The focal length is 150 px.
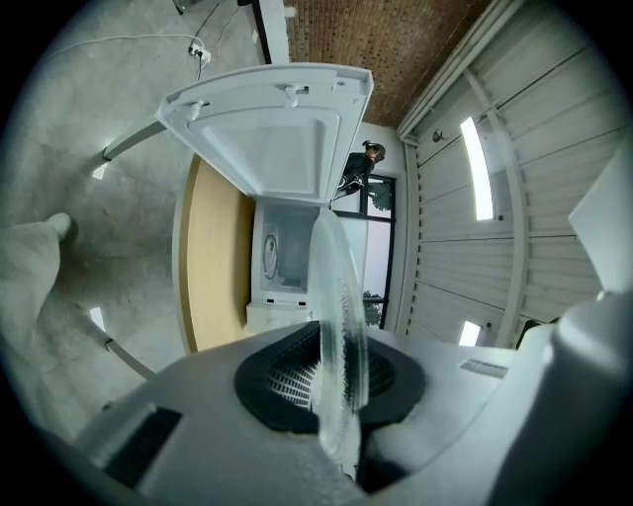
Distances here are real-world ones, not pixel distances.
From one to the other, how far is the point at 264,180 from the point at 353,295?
0.322 meters

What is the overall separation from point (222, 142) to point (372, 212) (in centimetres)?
306.0

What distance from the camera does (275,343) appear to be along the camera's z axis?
7.5cm

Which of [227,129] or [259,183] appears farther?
[259,183]

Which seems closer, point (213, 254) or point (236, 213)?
point (213, 254)

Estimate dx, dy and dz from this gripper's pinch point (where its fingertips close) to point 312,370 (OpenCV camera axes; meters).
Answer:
(-0.012, 0.033, -0.017)

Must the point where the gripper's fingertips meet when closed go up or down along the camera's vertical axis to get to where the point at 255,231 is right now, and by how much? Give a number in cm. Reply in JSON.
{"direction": "up", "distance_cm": 11.9}

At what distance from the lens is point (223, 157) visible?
198mm

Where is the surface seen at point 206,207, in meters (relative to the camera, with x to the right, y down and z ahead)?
(-0.225, -0.092, 0.254)

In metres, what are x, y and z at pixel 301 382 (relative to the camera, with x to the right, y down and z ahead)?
(-0.011, 0.086, 0.080)

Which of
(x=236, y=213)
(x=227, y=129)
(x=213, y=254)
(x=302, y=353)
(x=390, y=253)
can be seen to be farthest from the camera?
(x=390, y=253)

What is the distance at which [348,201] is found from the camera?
2818 mm

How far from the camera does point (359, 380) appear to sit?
7.0 cm

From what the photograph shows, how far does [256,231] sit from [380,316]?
3336 millimetres

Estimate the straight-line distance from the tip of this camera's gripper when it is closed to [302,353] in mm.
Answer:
33

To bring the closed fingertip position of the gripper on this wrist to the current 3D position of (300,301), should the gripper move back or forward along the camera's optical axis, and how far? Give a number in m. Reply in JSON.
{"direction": "forward", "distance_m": 0.350}

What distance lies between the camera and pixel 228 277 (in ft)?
1.182

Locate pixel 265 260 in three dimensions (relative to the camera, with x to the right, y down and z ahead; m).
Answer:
(-0.192, 0.029, 0.532)

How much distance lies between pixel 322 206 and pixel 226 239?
0.288 meters

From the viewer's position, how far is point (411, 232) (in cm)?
258.7

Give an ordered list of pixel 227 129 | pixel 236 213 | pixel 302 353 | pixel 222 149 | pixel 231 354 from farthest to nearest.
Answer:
pixel 236 213
pixel 222 149
pixel 227 129
pixel 302 353
pixel 231 354

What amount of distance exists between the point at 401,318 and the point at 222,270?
315.6 centimetres

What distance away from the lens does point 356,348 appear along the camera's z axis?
0.075 m

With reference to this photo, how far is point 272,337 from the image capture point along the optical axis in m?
0.081

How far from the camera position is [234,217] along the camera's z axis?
36.4 centimetres

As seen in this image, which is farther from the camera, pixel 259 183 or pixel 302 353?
pixel 259 183
